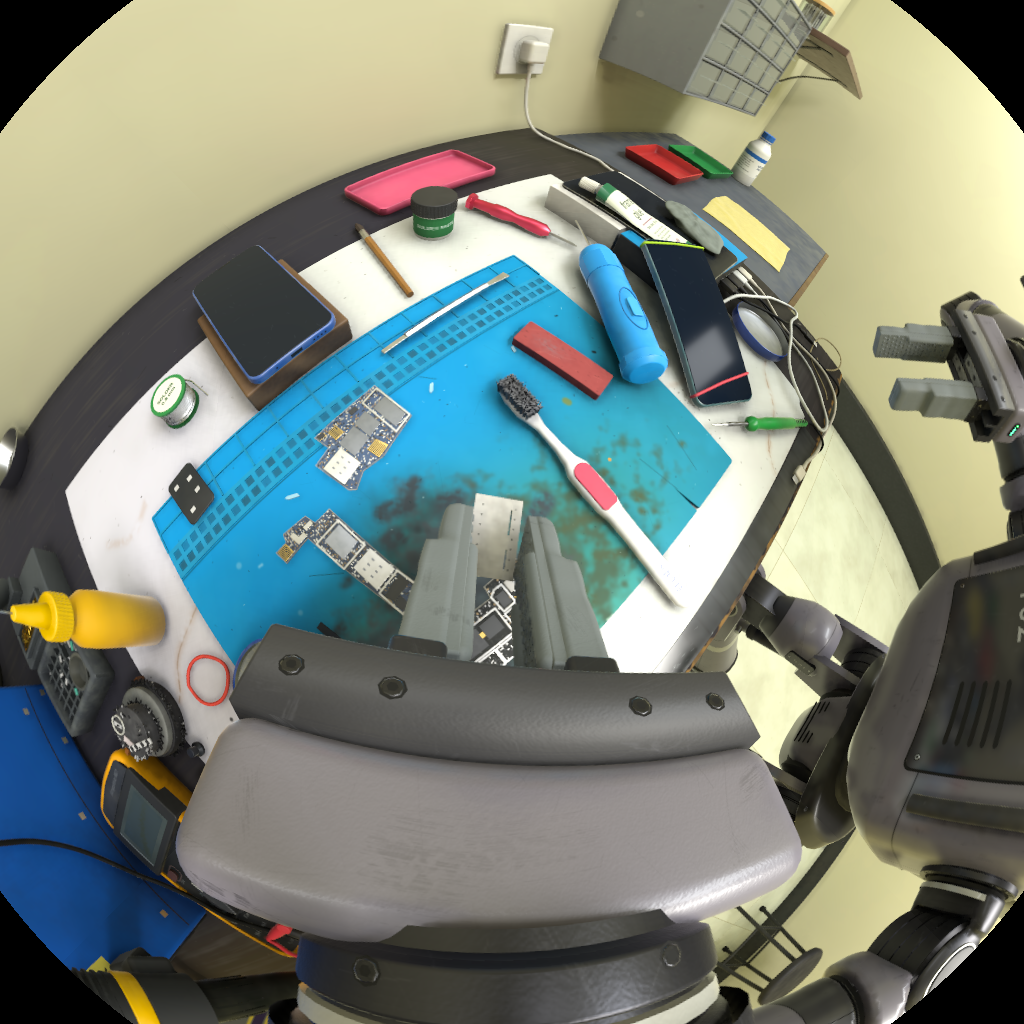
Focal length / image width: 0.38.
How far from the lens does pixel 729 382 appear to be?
0.890 ft

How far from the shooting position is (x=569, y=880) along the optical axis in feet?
0.10

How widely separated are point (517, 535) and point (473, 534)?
0.73 inches

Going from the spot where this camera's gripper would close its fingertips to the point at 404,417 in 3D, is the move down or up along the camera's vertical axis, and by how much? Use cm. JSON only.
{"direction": "up", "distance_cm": 7.0}

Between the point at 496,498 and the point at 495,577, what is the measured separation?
33 millimetres

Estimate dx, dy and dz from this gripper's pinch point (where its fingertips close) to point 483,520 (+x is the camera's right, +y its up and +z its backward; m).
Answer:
(-0.005, 0.008, -0.007)

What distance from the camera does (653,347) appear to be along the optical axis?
232mm

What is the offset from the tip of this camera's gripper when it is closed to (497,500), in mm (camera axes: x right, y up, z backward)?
(1, 17, -10)

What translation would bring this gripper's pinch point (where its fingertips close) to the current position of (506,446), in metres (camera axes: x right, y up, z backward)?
(0.004, 0.052, -0.081)

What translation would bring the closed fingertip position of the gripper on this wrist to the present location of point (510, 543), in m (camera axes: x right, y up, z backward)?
(0.006, -0.001, -0.007)

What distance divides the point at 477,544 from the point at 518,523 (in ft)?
0.06

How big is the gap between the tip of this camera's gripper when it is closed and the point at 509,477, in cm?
8.3

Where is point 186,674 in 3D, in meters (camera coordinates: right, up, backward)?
(-0.205, -0.102, -0.165)

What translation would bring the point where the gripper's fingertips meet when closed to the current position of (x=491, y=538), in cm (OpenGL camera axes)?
(-0.2, 0.1, -0.6)

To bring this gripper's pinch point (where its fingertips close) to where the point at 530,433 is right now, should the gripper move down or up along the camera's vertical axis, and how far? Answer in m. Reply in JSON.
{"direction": "up", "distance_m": 0.061}

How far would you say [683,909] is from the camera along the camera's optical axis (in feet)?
0.09

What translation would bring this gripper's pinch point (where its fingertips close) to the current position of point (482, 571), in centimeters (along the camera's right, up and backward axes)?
(-0.5, -1.3, -0.2)

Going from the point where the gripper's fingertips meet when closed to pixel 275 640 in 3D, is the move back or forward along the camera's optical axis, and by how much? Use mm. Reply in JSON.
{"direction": "back", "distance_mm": 97}

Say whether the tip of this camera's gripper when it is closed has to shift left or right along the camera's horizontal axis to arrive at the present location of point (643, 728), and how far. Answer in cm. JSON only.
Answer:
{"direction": "right", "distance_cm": 2.9}

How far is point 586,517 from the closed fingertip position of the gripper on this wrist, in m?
0.10
